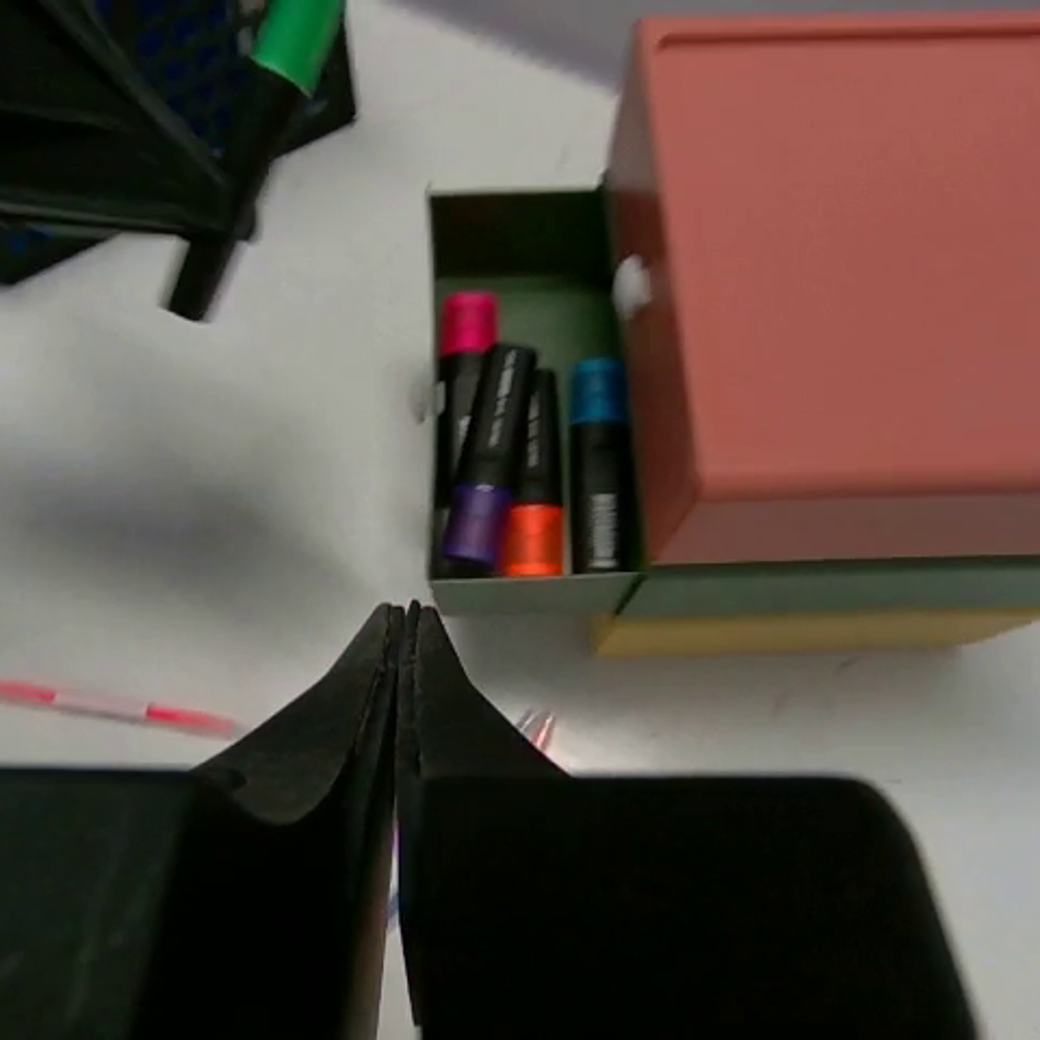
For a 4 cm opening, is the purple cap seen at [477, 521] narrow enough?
yes

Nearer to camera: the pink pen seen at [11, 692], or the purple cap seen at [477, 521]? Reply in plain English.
That's the purple cap.

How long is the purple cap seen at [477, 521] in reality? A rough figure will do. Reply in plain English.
I'd guess 3 cm.

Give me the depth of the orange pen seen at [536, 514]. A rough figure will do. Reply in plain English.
Its depth is about 37 cm.

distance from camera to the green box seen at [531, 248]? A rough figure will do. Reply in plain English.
I'd say 41 cm.

